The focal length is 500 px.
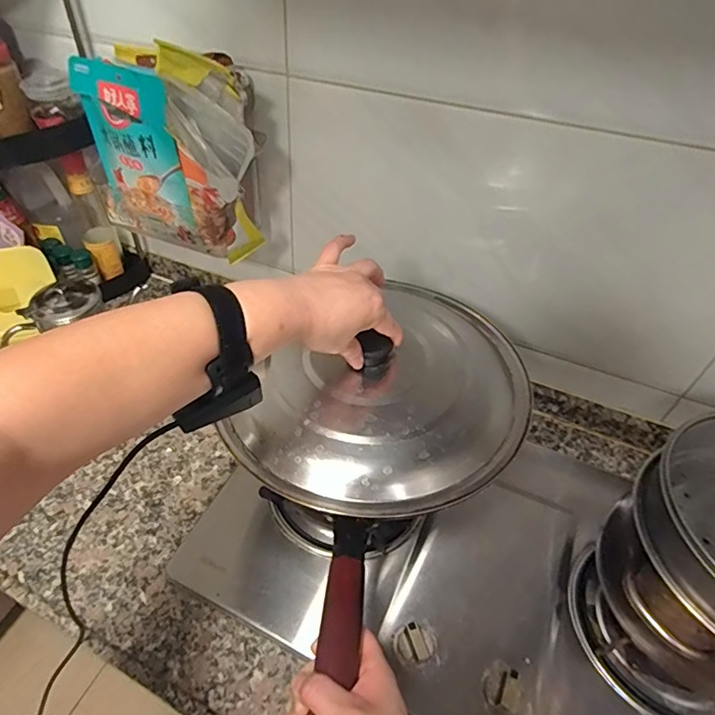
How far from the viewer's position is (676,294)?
2.151 feet

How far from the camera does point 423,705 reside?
1.739 feet

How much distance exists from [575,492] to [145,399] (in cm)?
77.4

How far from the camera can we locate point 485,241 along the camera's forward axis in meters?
0.737

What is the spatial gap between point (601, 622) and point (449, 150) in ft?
2.020

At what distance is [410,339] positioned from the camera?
52.3 centimetres

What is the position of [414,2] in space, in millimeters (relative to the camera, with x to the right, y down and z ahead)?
(62, -411, 623)

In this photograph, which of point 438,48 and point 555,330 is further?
point 555,330

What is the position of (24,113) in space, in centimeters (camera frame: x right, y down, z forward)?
(-52.0, -37.8, 75.1)

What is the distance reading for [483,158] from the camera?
695mm

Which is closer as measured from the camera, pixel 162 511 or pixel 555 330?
pixel 162 511

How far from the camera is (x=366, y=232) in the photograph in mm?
790

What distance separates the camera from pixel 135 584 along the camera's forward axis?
1.870 ft

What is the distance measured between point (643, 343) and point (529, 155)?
286 mm

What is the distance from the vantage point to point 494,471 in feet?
1.491

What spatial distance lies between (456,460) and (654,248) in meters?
0.398

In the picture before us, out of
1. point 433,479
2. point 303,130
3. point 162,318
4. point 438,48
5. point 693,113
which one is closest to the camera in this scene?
point 162,318

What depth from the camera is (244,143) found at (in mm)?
627

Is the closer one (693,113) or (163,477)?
(693,113)

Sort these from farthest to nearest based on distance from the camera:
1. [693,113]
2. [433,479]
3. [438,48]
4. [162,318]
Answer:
[438,48] > [693,113] > [433,479] > [162,318]

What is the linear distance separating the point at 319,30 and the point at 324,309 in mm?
445

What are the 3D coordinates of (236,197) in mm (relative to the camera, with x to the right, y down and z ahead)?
(-162, -209, 659)

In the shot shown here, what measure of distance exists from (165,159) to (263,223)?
20.1 cm
